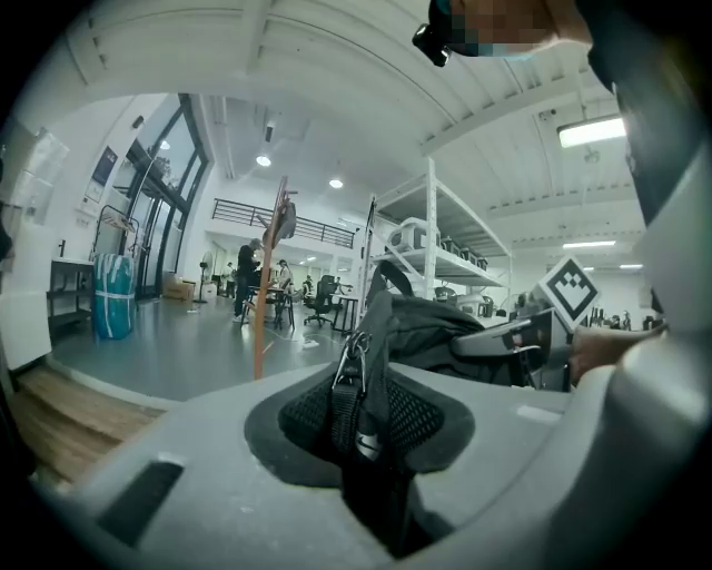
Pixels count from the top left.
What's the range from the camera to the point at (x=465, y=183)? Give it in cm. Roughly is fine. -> About 196 cm.
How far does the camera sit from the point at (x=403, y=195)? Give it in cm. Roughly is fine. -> About 105 cm.
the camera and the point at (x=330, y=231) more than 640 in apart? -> Nope.
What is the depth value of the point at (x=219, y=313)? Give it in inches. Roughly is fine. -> About 126 in.
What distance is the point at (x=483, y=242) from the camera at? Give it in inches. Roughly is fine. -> About 61 in.
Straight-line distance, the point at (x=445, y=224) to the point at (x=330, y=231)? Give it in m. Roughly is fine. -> About 6.20 m.
